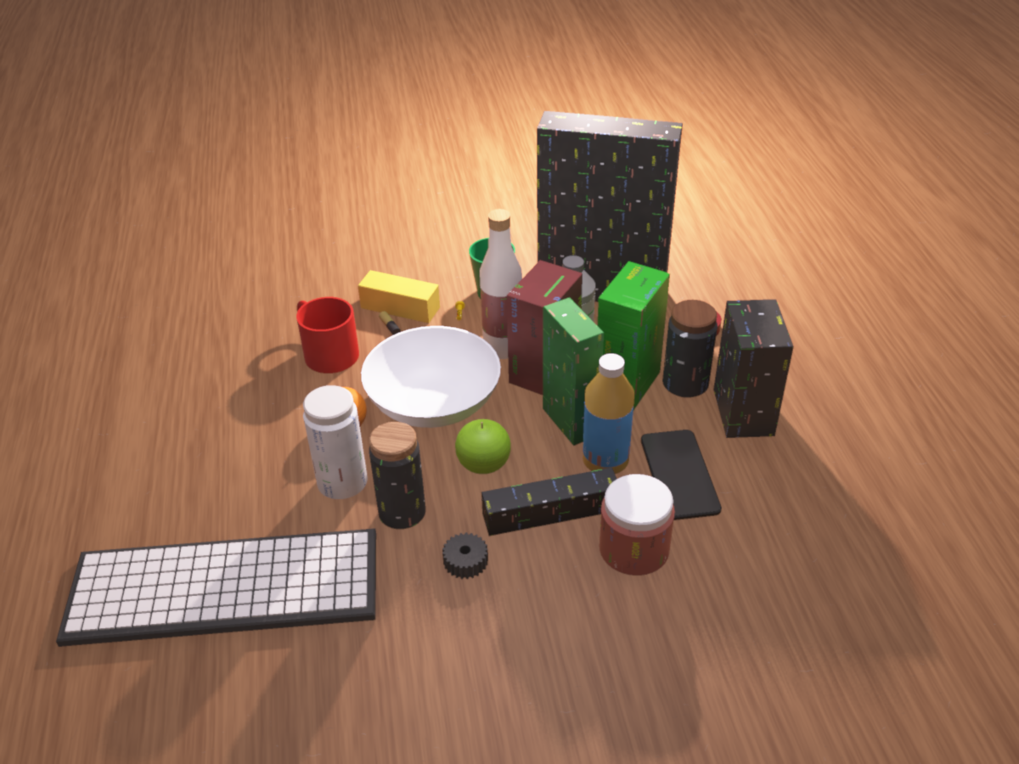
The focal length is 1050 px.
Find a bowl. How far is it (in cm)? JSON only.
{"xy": [430, 375], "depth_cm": 151.7}
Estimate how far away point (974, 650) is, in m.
1.161
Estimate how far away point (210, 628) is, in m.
1.187
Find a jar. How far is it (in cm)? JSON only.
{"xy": [689, 348], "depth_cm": 141.4}
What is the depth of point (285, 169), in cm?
198.1
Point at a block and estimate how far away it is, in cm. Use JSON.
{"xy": [399, 296], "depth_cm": 160.4}
